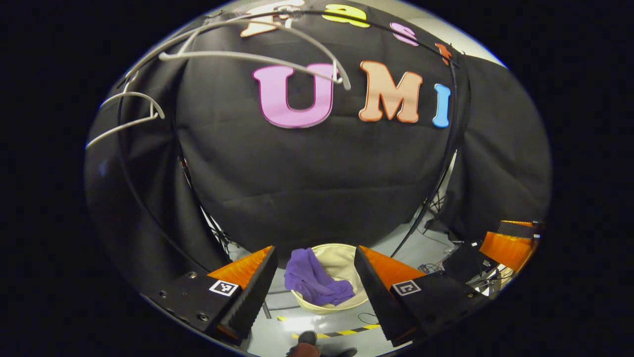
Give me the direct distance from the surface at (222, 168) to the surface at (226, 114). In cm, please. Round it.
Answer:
23
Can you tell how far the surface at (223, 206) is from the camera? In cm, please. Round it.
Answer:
58
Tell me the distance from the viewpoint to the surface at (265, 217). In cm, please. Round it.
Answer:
67
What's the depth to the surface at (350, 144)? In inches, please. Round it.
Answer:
23
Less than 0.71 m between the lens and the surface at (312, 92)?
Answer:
yes
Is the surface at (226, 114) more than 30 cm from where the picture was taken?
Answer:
yes
